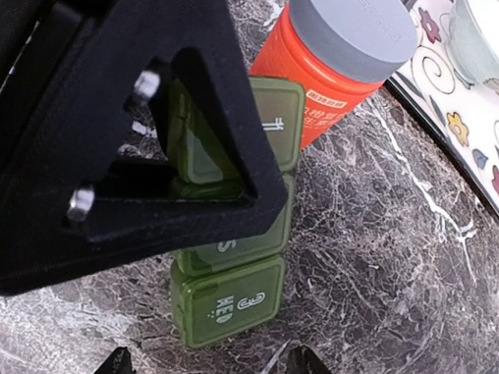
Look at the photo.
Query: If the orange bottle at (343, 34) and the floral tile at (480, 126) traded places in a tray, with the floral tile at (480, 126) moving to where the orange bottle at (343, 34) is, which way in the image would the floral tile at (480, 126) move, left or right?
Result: left
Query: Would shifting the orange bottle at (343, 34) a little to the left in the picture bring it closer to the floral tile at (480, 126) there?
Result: no
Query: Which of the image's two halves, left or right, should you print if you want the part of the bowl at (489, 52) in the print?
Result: right
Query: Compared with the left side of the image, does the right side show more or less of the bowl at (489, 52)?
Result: more
